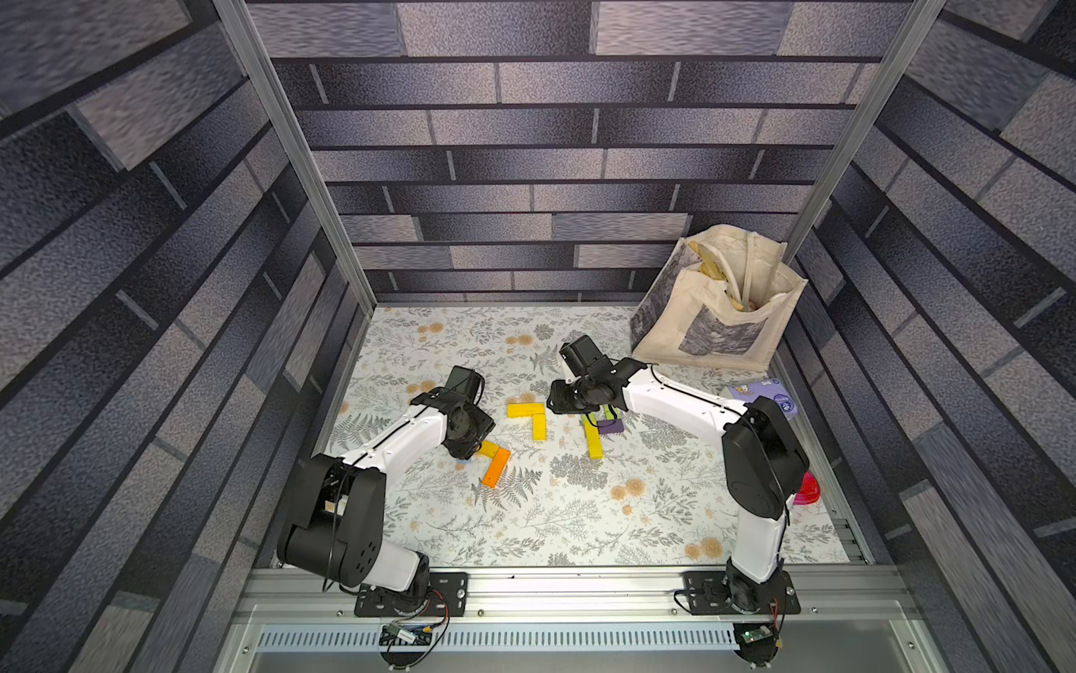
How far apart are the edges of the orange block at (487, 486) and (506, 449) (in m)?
0.088
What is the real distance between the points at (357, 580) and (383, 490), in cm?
9.7
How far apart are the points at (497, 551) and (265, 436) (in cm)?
51.6
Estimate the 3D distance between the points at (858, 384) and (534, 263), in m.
0.825
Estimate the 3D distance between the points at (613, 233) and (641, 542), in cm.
74.9
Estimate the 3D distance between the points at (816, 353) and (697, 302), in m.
0.358
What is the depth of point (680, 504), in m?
0.866
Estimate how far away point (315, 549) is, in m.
0.441
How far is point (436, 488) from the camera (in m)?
0.887
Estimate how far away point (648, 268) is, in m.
1.156
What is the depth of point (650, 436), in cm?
96.3
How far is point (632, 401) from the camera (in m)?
0.637
